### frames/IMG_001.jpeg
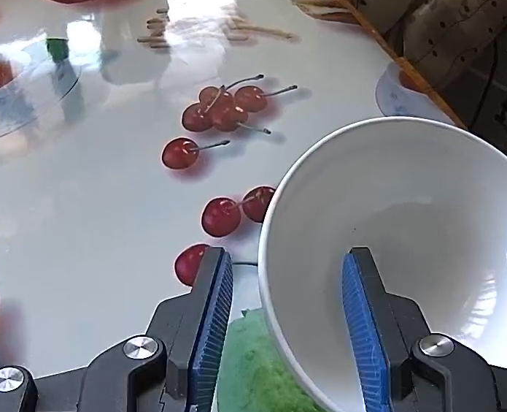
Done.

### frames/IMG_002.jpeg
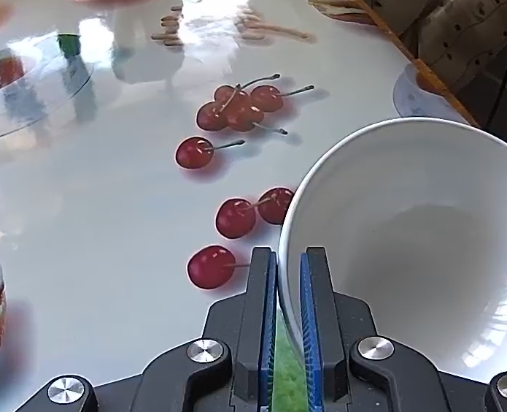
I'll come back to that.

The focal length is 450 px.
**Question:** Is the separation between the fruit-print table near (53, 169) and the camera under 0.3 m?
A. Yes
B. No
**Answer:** A.

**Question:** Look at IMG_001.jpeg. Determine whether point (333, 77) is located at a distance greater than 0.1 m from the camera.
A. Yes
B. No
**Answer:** A.

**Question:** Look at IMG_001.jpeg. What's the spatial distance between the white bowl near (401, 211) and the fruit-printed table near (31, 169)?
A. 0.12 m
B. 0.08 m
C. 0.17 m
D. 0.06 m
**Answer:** C.

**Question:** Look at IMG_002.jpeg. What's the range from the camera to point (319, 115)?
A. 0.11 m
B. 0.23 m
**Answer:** B.

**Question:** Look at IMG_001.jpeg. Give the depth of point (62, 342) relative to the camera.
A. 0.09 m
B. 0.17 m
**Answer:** B.

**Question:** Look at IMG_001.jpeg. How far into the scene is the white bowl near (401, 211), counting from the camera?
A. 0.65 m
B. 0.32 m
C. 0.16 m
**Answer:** C.

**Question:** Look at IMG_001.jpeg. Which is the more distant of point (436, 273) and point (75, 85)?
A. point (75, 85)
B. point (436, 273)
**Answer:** A.

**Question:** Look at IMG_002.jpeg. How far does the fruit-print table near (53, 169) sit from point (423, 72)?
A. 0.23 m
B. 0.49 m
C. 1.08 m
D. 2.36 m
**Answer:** A.

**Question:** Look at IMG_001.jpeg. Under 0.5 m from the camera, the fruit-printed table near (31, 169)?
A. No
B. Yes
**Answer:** B.

